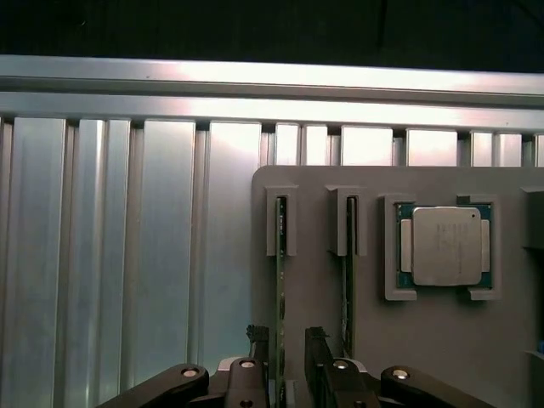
Q1. Check whether the square silver processor chip measures more than 50 mm from side to side. (yes/no)
A1. no

Q2. Estimate the true distance between the square silver processor chip at (446, 233) and the grey plastic holder tray at (471, 342). I need it in millimeters.
A2. I get 68 mm.

